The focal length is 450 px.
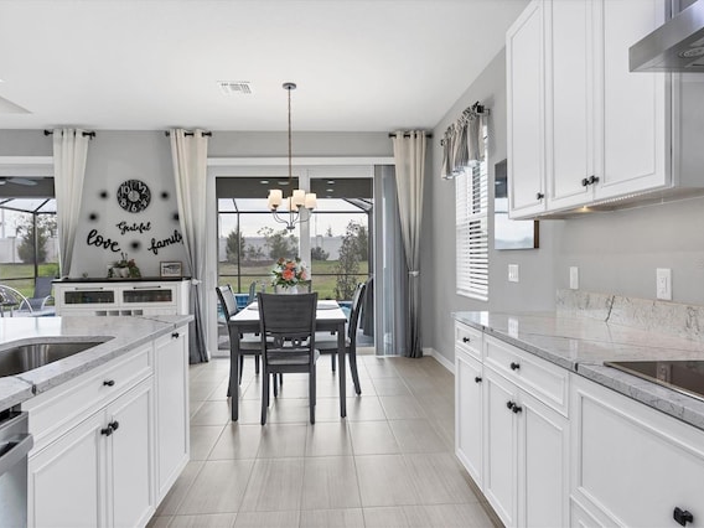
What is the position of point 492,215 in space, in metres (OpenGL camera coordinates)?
(1.14, 0.40, -3.69)

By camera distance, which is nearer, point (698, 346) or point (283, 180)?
point (698, 346)

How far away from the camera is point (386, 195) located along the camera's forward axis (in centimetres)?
548

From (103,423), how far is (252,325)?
71.6 inches

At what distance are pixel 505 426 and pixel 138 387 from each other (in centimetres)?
148

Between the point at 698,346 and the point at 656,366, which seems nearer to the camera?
the point at 656,366

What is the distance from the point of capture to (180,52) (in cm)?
339

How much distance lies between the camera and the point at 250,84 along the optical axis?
4.00 m

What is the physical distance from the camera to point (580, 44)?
5.82 feet

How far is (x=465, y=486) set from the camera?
93.0 inches

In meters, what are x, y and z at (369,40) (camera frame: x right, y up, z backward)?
(0.13, 1.60, -3.24)

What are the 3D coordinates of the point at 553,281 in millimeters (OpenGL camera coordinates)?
(1209, -108, -2734)

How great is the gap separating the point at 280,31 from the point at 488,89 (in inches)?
67.2

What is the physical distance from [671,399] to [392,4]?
2688 mm

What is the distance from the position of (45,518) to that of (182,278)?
13.3ft

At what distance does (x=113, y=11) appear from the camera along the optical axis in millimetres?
2830

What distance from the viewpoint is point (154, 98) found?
432 cm

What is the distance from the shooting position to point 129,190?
531 centimetres

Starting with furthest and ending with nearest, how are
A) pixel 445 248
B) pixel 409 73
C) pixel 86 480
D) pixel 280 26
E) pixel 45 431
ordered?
pixel 445 248 → pixel 409 73 → pixel 280 26 → pixel 86 480 → pixel 45 431

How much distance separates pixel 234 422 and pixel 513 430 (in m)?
2.20

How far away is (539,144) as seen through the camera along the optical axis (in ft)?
6.91

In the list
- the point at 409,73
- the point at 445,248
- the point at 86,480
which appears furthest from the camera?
the point at 445,248

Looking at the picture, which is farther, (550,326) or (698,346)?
(550,326)
